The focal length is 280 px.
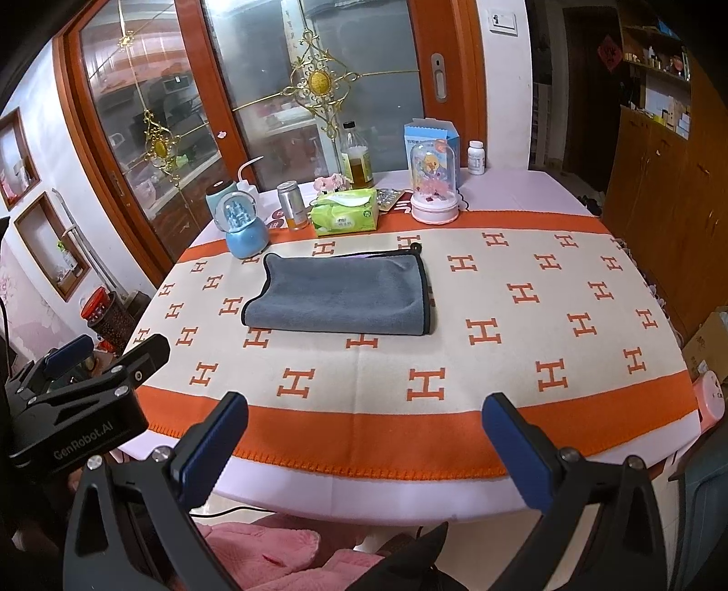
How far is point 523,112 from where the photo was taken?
590mm

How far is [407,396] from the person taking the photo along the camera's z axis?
1.075ft

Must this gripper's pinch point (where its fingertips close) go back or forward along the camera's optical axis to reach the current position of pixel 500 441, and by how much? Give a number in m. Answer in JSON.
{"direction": "back", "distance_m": 0.032}

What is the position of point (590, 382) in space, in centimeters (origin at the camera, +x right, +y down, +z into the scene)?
(31.0, 9.5, 28.0)

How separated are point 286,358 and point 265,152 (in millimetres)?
783

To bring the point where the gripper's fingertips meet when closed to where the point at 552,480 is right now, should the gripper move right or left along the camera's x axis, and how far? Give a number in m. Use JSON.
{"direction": "right", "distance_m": 0.058}

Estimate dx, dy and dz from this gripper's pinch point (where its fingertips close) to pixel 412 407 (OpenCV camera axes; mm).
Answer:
(55, 77, 188)

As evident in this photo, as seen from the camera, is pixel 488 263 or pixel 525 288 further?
pixel 488 263

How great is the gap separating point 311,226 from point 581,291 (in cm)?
59.2

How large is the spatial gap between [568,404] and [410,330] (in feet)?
0.797

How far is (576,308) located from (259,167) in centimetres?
101.2

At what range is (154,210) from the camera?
1.001 meters

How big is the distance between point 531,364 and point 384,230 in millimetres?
393

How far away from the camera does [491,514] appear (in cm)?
21.6

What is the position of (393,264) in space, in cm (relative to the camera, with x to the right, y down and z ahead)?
(4.8, -8.0, 45.7)

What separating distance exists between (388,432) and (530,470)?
0.245 m

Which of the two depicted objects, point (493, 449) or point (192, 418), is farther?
point (192, 418)

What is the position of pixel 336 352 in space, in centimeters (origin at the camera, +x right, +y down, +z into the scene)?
(-4.0, 5.6, 38.8)

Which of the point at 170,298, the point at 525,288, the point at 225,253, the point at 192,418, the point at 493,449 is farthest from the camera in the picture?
the point at 225,253

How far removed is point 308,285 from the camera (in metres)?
0.468

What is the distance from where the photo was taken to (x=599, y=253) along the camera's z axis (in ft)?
1.411

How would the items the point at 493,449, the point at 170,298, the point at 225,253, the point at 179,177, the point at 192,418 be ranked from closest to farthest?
the point at 493,449, the point at 192,418, the point at 170,298, the point at 225,253, the point at 179,177

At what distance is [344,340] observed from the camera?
399mm

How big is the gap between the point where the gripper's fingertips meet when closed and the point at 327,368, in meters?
0.253

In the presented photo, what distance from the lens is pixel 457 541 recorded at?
68.7 cm

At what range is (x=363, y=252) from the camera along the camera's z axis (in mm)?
519
